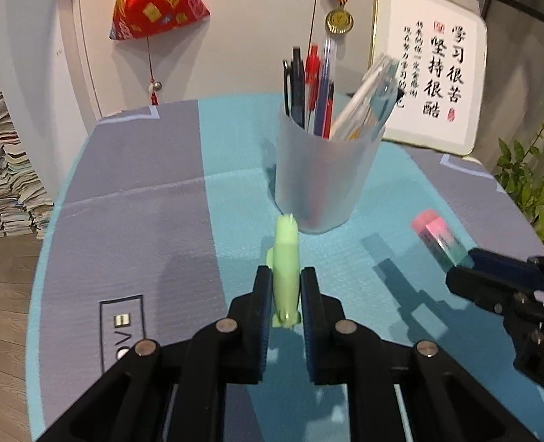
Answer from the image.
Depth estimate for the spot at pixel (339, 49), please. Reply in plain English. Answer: The spot at pixel (339, 49) sits 52.3 centimetres from the camera.
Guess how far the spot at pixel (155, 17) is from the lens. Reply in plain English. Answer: The estimated depth of the spot at pixel (155, 17) from the camera is 30.9 centimetres.
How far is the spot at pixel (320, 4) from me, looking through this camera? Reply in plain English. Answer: In this image, the depth of the spot at pixel (320, 4) is roughly 43.0 centimetres.
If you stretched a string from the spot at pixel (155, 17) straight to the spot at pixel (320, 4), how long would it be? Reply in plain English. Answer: Measured point to point, the spot at pixel (155, 17) and the spot at pixel (320, 4) are 35.1 centimetres apart.
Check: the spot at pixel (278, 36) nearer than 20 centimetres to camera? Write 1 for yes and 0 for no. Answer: 0
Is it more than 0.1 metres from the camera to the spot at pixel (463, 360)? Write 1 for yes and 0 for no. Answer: 1
